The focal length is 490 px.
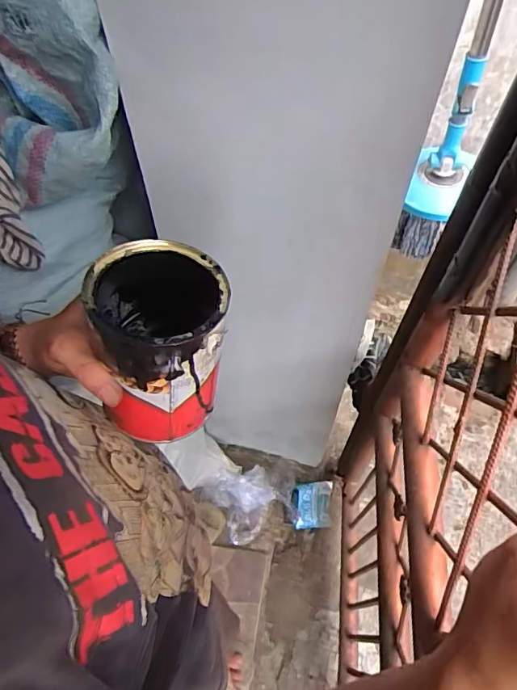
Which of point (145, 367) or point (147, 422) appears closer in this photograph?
point (145, 367)

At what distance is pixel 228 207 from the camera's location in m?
0.672

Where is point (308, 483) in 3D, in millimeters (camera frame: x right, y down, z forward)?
(147, 410, 1438)

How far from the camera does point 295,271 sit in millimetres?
726

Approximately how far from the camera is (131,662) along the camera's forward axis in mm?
271

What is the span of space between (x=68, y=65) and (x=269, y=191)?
0.268 metres

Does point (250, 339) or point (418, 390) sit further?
point (250, 339)

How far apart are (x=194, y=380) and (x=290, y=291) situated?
43.1 cm

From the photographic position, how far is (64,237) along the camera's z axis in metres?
0.656

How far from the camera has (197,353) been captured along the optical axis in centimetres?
33.0

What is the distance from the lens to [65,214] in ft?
2.136

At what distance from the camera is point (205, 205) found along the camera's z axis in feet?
2.222

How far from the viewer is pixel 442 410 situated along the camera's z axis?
1.659 m

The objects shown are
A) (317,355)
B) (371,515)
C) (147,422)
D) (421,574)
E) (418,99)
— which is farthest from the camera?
(371,515)

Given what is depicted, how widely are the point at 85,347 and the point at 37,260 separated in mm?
314

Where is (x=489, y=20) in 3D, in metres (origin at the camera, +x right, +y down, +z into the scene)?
(0.273, -0.382, 0.572)

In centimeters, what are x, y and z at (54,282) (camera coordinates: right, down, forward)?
(-27.6, -8.5, 65.6)

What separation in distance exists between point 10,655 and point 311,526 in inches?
48.18

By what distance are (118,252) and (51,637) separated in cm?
24.2

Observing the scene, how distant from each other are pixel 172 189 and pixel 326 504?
99.6 cm

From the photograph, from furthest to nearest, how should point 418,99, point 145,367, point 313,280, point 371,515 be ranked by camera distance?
1. point 371,515
2. point 313,280
3. point 418,99
4. point 145,367

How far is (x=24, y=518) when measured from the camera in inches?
9.43

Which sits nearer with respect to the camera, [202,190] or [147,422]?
[147,422]
